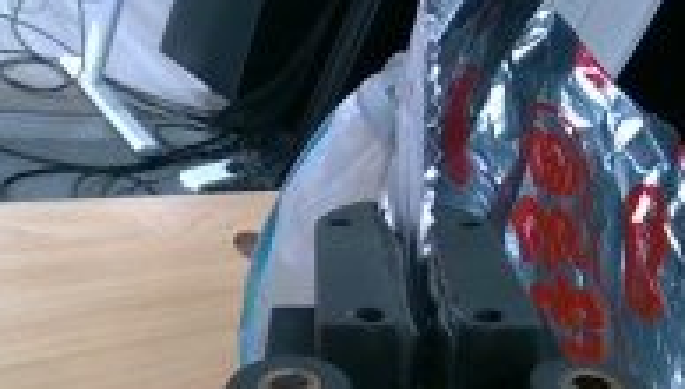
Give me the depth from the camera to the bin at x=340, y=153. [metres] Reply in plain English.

Estimated at 0.317 meters.

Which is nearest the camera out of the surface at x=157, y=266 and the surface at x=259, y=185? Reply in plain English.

The surface at x=157, y=266, by the look of it.

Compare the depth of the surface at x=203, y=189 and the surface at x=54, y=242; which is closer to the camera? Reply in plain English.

It looks like the surface at x=54, y=242 is nearer.

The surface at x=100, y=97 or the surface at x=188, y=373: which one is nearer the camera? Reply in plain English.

The surface at x=188, y=373 sits closer.

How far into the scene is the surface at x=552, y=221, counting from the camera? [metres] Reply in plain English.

Roughly 0.143 meters.

